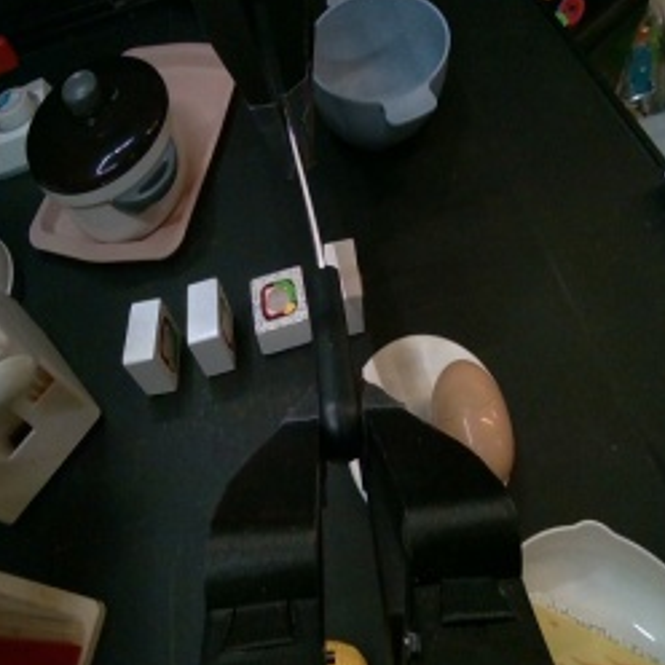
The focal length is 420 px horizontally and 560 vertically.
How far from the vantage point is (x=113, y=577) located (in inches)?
9.78

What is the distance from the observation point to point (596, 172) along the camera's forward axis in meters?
0.330

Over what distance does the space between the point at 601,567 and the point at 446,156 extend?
0.252 m

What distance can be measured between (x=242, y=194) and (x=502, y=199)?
217mm

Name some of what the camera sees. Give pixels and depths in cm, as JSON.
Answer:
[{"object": "white plate", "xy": [390, 376], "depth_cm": 27.3}, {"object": "glossy black pot", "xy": [100, 135], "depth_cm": 31.3}, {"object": "round grey bowl", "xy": [384, 49], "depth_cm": 40.6}, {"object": "smooth egg", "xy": [465, 403], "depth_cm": 22.8}, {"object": "sushi", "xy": [282, 307], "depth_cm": 28.6}, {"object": "pink tray", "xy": [202, 108], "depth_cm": 42.1}]

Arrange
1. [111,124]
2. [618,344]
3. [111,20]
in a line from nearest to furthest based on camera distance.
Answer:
[618,344] → [111,124] → [111,20]

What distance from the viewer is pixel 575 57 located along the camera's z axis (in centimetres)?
38.7

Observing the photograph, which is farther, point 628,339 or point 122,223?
point 122,223

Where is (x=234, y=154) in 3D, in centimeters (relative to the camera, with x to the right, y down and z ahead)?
(-9.2, -12.5, 39.2)

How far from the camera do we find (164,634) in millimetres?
233

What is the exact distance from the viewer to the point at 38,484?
269mm

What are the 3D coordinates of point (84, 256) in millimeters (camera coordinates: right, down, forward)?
(-210, -49, 352)

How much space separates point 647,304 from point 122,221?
389 mm

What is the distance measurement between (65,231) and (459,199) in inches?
13.76

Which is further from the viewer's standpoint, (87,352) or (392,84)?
(392,84)

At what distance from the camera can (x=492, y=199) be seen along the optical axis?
33.2cm

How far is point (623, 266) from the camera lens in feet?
0.964

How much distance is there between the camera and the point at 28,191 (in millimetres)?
410
